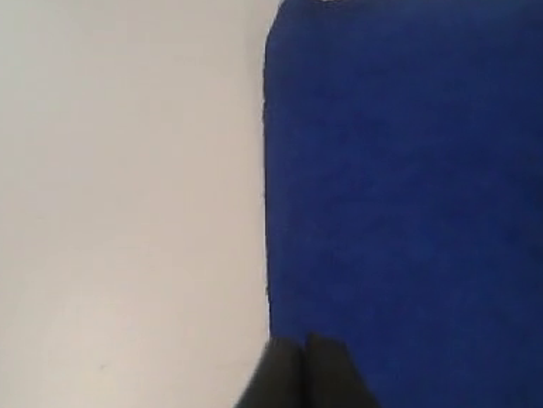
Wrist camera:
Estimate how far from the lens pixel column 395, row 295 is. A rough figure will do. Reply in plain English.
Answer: It's about 0.36 m away.
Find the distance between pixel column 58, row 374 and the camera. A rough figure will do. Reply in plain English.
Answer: 0.36 m from the camera.
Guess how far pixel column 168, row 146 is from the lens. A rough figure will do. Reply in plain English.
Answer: 0.41 m, roughly.
